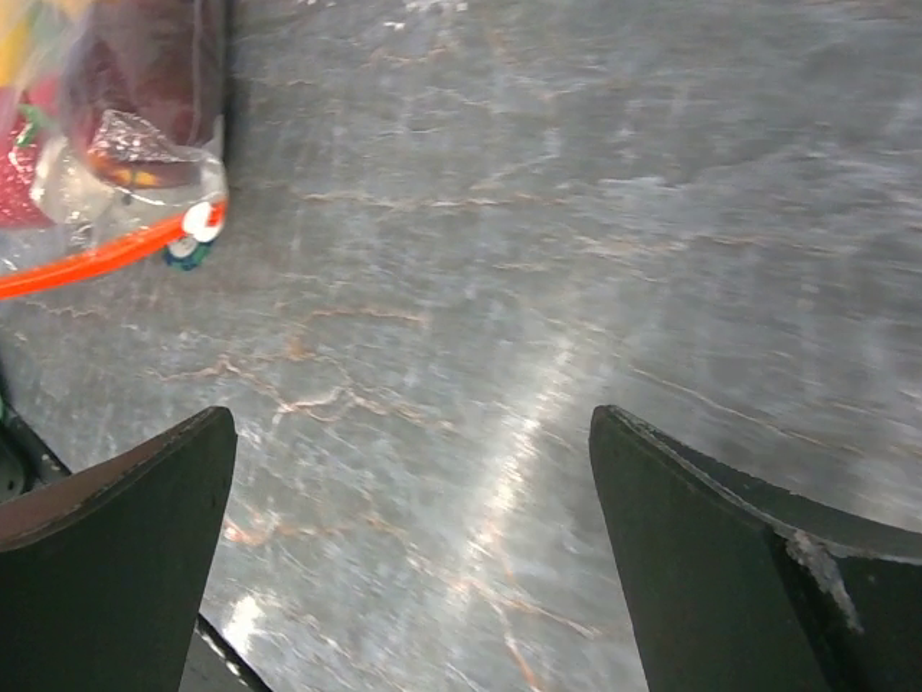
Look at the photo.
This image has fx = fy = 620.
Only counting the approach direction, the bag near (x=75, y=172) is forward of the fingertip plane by 18.7 centimetres.
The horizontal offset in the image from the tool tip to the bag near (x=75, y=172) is 17.3 centimetres left.
